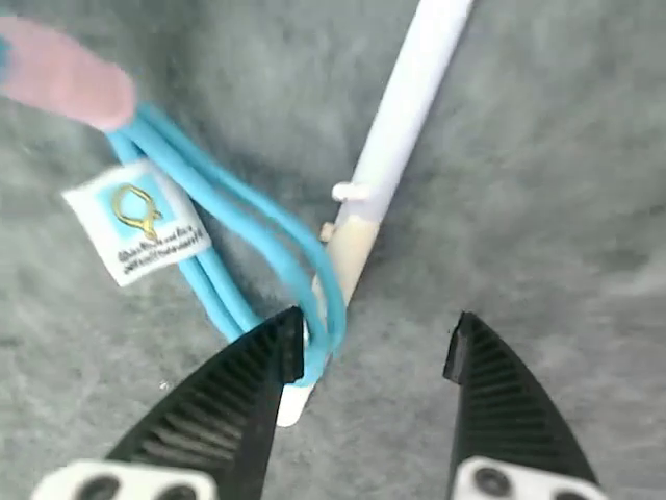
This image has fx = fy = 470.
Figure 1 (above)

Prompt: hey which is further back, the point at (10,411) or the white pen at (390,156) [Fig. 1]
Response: point at (10,411)

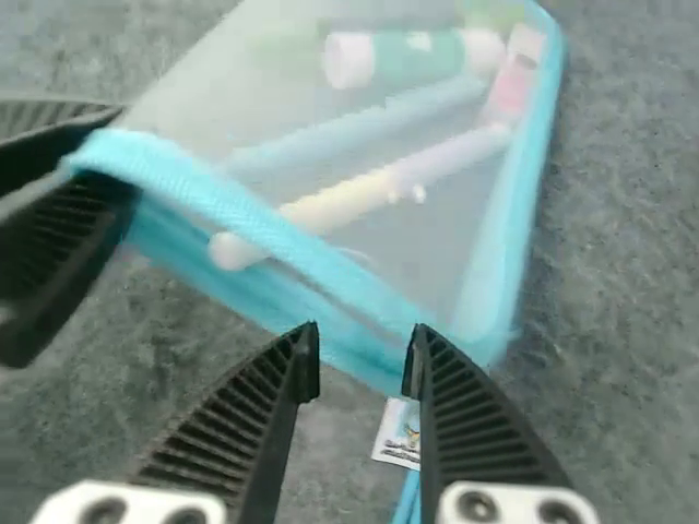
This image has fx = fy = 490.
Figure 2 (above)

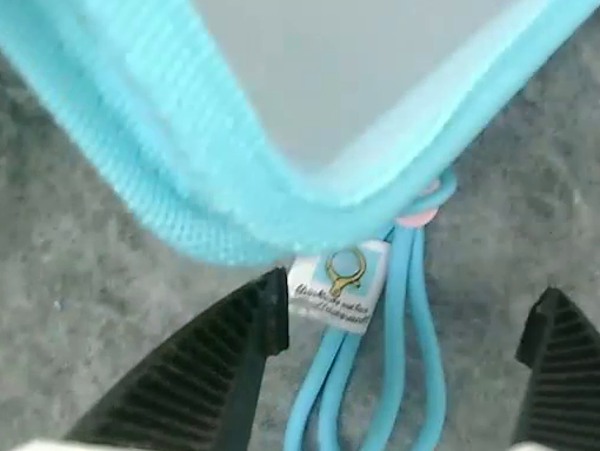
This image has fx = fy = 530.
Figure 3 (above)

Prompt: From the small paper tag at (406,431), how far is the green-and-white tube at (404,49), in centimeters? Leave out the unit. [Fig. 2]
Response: 18.7

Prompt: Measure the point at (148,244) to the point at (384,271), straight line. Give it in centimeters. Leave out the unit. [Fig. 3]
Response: 7.4

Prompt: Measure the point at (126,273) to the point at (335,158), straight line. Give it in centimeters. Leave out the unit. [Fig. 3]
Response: 7.4

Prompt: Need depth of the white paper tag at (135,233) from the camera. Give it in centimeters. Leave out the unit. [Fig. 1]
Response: 13.6

